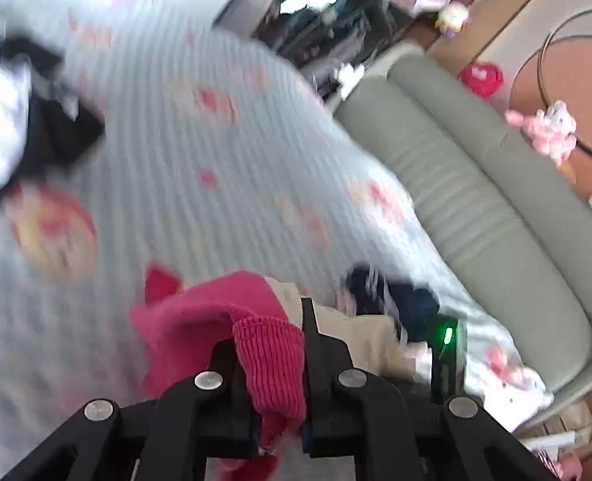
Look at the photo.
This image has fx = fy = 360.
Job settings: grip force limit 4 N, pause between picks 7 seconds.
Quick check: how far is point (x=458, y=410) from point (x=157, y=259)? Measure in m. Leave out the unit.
0.391

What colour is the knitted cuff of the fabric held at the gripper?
Bright pink

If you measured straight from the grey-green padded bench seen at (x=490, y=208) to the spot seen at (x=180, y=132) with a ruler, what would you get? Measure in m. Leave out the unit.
0.929

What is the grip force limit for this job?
The grip force limit is 4 N.

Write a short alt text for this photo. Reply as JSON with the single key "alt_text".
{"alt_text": "A black robot gripper holding a piece of pink fabric above a bed with a pale patterned cover"}

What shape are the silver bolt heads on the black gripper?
Round

